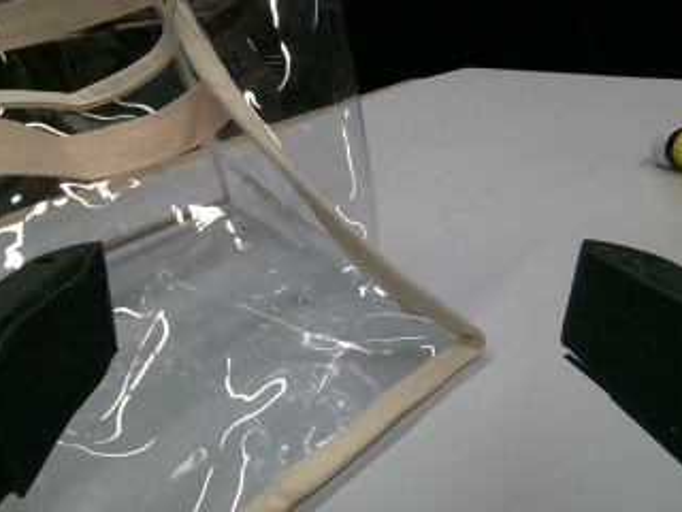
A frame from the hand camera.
<question>Who is nearer to the camera, the surface at (88, 353) or the surface at (672, 242)?</question>
<answer>the surface at (88, 353)</answer>
<question>Report the depth value at the surface at (18, 436). Roughly is fine.</question>
<answer>6 cm</answer>
<question>Does the surface at (397, 92) fall at a range of less than 30 cm from the camera? Write 1 for yes and 0 for no.</question>
<answer>0</answer>
